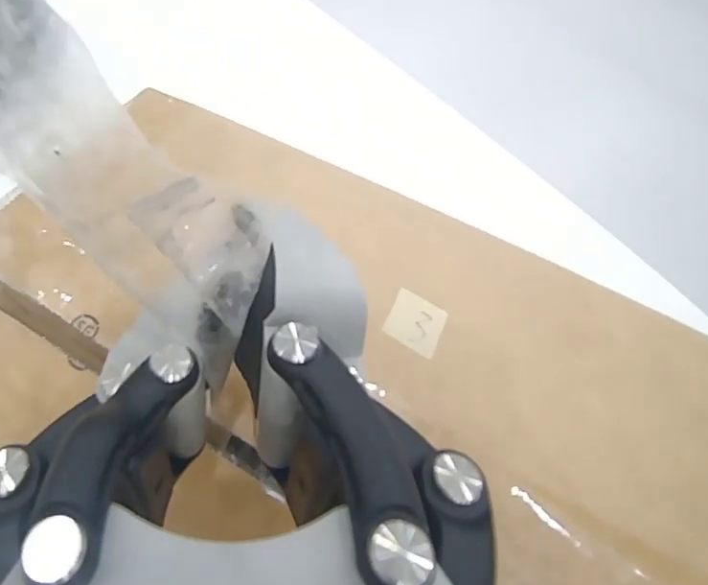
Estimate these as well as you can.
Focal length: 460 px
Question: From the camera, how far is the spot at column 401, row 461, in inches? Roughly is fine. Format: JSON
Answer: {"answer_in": 3}

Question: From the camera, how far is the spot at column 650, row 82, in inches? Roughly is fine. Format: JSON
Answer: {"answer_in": 57}

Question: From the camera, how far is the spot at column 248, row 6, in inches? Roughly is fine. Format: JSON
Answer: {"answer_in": 17}

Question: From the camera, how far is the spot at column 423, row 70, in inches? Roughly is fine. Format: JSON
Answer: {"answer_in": 52}

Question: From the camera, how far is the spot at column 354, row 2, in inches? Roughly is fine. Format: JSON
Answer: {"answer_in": 54}

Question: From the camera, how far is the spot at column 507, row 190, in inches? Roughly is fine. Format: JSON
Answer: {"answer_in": 17}

